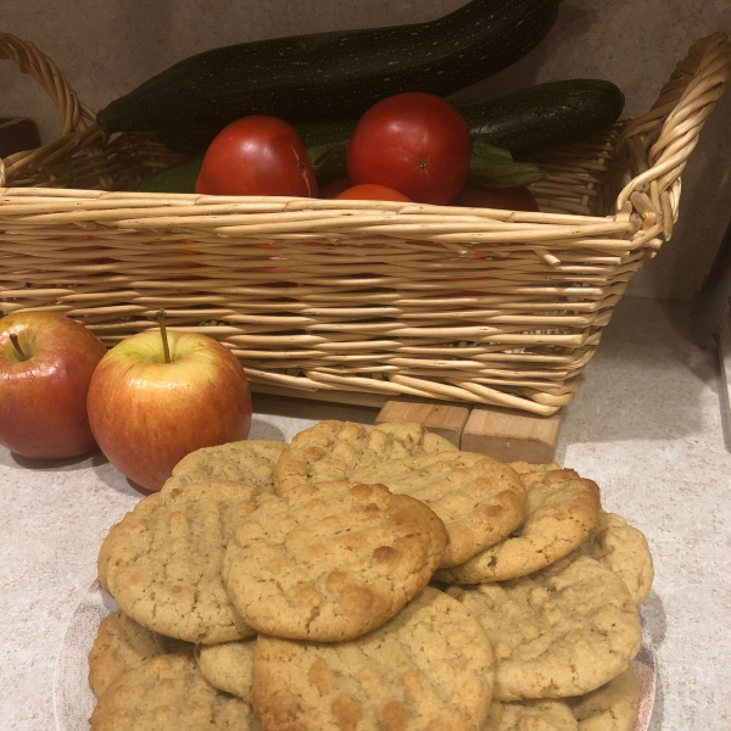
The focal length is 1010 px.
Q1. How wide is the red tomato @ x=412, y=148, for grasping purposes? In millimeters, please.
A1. 64

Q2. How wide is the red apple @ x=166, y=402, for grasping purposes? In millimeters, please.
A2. 77

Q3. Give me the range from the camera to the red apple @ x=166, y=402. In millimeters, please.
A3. 471

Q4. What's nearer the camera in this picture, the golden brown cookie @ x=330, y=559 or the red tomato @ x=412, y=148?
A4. golden brown cookie

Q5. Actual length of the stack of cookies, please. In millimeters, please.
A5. 204

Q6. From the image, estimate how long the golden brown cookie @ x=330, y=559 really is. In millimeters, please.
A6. 85

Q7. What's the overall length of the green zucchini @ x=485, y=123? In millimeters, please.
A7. 280

